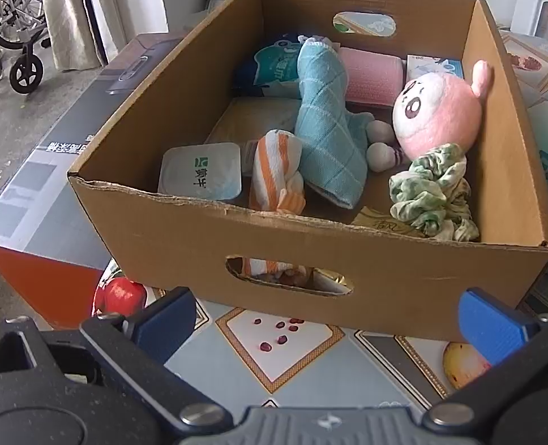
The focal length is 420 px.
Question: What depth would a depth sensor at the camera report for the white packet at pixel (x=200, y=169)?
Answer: 0.321 m.

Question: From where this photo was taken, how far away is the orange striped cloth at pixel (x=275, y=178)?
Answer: 0.317 m.

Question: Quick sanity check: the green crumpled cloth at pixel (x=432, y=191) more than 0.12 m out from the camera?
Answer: Yes.

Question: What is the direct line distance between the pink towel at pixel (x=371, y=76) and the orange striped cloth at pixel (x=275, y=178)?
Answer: 0.209 m.

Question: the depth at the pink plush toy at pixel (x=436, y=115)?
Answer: 0.332 m.

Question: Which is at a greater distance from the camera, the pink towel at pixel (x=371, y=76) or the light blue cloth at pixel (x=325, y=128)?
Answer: The pink towel.

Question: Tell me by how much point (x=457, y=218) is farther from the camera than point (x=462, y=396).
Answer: 0.246 m.

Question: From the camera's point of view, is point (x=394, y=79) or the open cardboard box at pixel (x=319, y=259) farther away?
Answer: Point (x=394, y=79).

